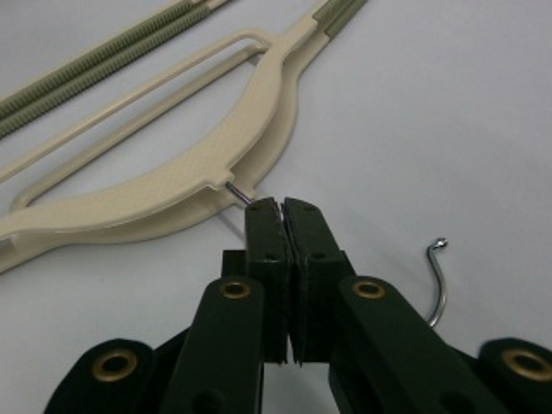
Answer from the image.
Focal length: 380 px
In this picture, how far from the camera is point [142, 269], in centimeters? Tell me briefly. -> Depth: 13.7 centimetres.
In this picture, how far from the camera is point [30, 332], in centimeters? Tell me briefly. -> Depth: 12.5 centimetres.
In this picture, how far from the camera is point [432, 163], in centimeters? Tell me briefly. -> Depth: 15.9 centimetres.
In this picture, how far from the camera is point [114, 351], in centimeters? Tell me briefly. -> Depth: 5.8 centimetres.
In this picture, how far from the camera is point [290, 119], in centimeters? Tell me briefly. -> Depth: 17.2 centimetres.
In this picture, how far from the camera is point [437, 282], in centimeters? Tell me briefly. -> Depth: 13.2 centimetres.
What's the distance from my viewpoint to point [142, 152], in centimeters? Tell me briefly. -> 16.8 centimetres or so.
